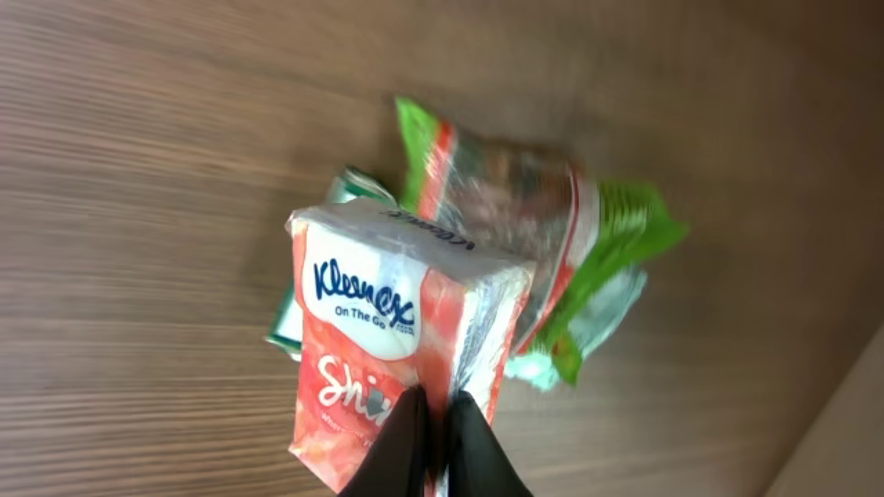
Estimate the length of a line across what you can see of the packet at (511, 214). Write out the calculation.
True size ≈ 13.3 cm
Endpoints: (402, 133), (602, 282)
Size in the image = √((602 - 402)² + (282 - 133)²) = 249 px
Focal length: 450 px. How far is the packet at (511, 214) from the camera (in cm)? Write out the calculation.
Depth = focal length · true size / size in the image = 450 · 13.3 / 249 = 24.0 cm
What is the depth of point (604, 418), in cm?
40.2
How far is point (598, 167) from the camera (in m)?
0.290
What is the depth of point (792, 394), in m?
0.502
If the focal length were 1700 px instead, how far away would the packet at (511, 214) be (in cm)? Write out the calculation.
Depth = focal length · true size / size in the image = 1700 · 13.3 / 249 = 90.8 cm
